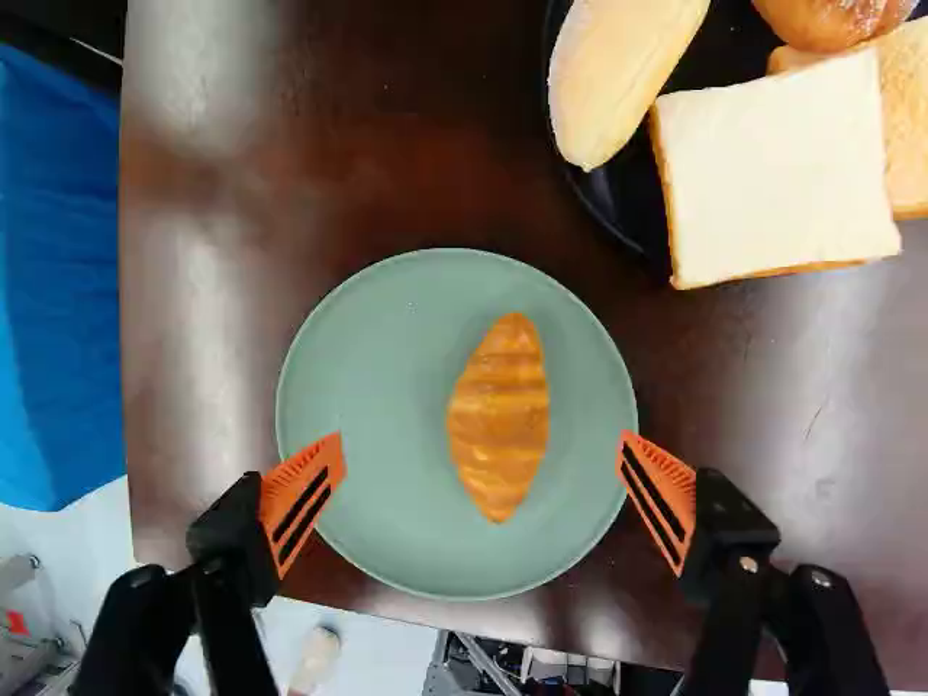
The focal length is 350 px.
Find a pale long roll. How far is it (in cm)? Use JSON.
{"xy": [616, 71], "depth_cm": 16.9}
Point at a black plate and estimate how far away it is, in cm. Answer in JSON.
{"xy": [619, 187], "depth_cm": 22.1}
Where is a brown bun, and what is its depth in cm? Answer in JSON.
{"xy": [834, 19], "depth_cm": 15.6}
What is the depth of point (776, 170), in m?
0.184
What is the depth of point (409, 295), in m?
0.243
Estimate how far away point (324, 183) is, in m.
0.245
